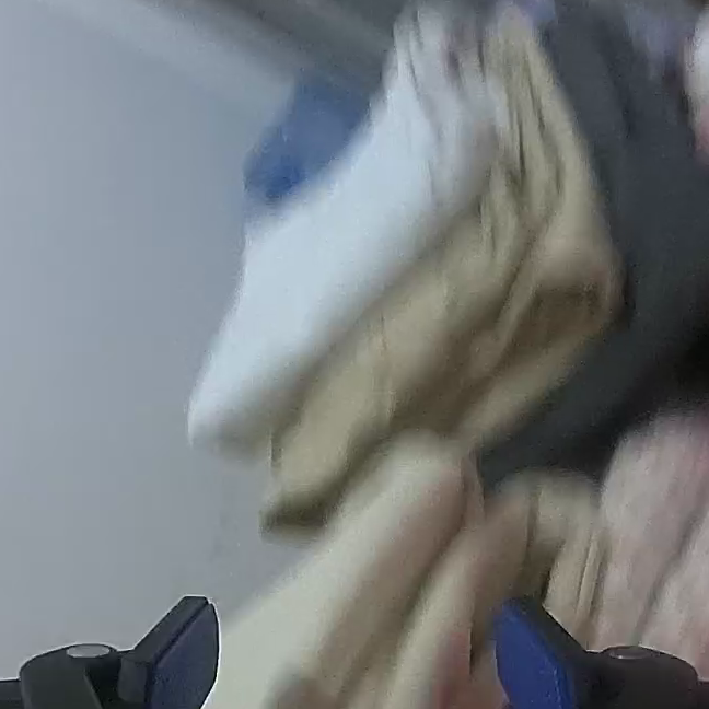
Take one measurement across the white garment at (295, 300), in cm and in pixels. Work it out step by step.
Physical size: about 24.6 cm
Endpoints: (191, 439), (481, 53)
Size in the image = sqrt((481 - 191)^2 + (439 - 53)^2) = 483 px
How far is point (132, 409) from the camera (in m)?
1.197
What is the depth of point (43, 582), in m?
1.015
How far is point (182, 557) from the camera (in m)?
1.137
